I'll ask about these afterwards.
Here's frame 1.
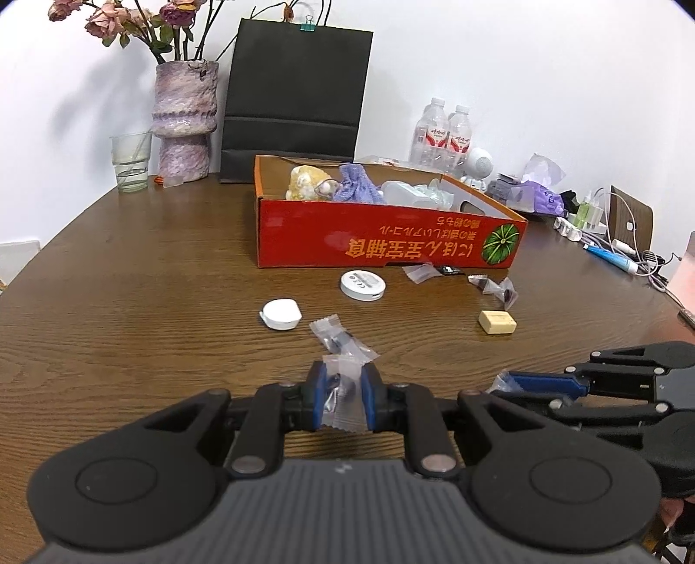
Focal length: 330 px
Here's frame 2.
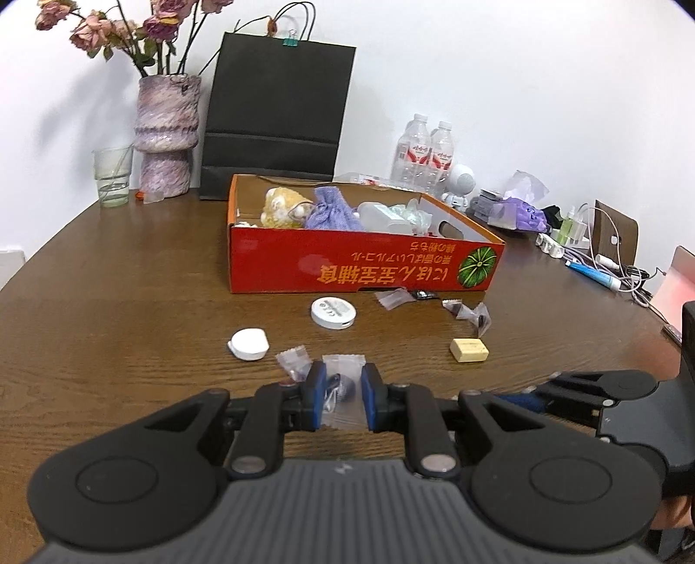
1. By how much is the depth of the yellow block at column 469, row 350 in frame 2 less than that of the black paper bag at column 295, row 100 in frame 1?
24.5 cm
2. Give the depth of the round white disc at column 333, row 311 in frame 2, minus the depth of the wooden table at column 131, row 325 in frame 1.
8.3 cm
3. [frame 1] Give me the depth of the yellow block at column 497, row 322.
About 26.9 cm
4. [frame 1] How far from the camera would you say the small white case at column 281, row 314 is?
About 23.7 cm
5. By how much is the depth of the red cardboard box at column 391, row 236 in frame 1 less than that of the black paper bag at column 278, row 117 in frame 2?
19.8 cm
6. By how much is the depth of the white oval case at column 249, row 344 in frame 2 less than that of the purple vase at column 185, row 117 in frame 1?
23.9 cm
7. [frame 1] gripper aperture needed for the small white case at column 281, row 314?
About 3.1 cm
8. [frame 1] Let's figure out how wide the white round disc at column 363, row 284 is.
About 4.1 cm
